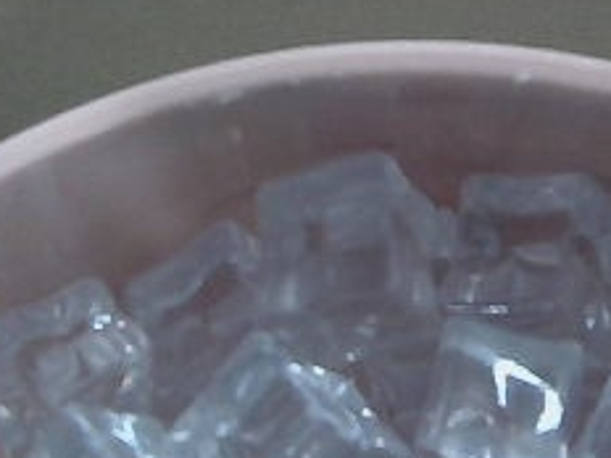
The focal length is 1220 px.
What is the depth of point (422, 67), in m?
0.13
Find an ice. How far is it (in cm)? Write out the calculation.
Position in the image: (59, 348)
Edges: (39, 301), (78, 404)
Span in pixels = √((78 − 39)² + (404 − 301)²) = 110 px
Actual span ≈ 1.6 cm
Depth = focal length × actual span / span in pixels = 1220 × 1.6 / 110 = 17.7 cm
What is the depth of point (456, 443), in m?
0.17
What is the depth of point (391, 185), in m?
0.18
